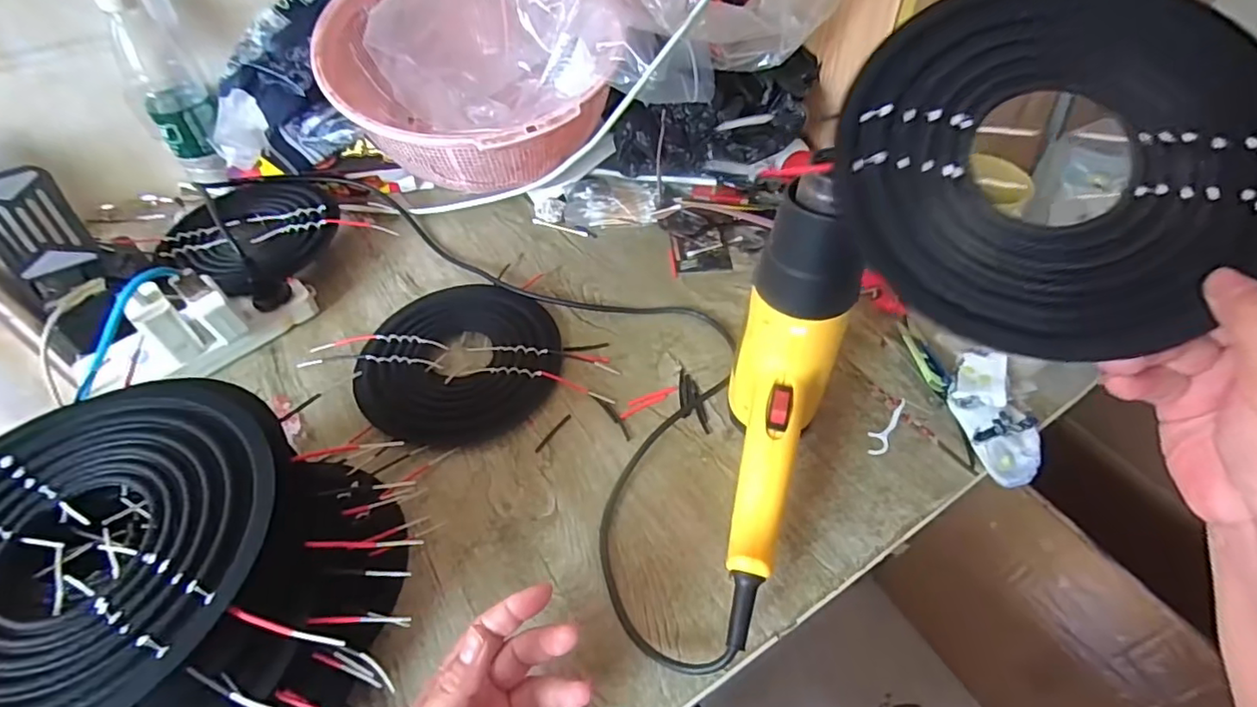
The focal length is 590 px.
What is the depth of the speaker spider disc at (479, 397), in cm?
54.3
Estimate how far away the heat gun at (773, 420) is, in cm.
34.9
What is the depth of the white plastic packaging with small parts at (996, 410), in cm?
48.1
